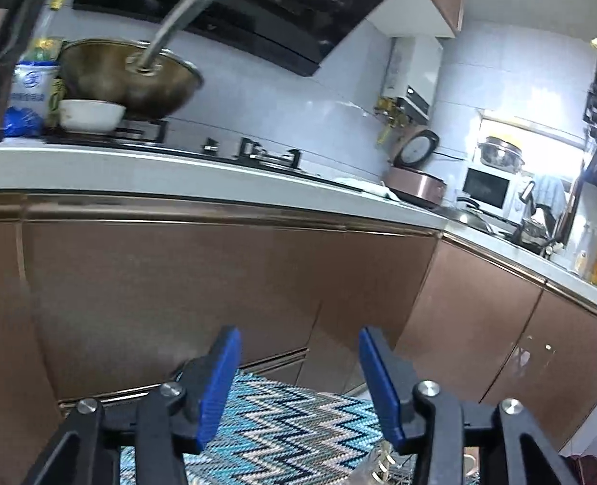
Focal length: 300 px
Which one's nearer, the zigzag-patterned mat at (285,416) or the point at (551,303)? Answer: The zigzag-patterned mat at (285,416), it seems.
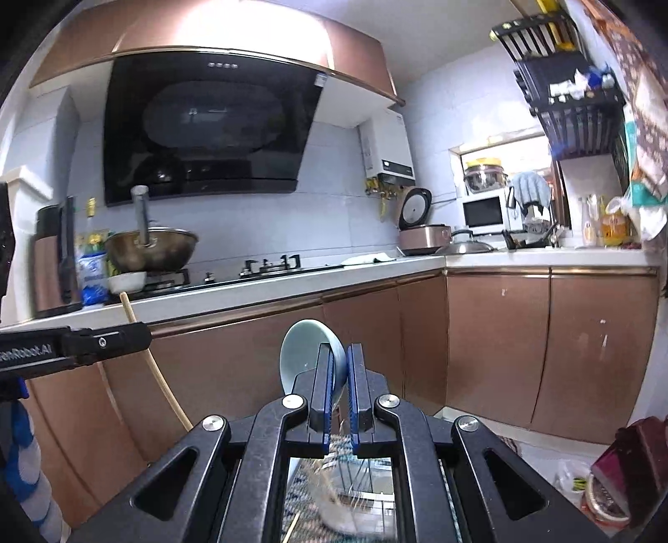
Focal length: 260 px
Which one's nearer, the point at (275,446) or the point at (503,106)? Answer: The point at (275,446), it seems.
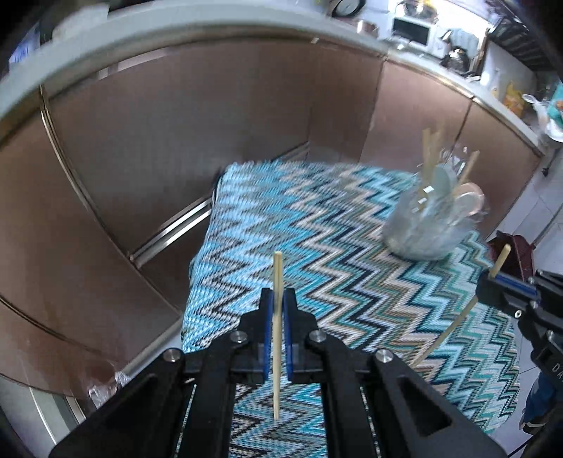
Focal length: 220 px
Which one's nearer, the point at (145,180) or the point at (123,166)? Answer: The point at (123,166), it seems.
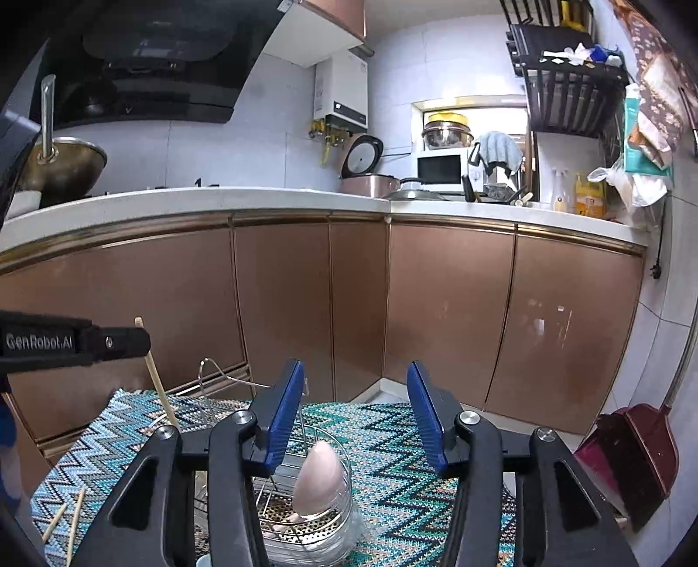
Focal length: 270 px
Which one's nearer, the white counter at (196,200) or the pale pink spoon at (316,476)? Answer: The pale pink spoon, it seems.
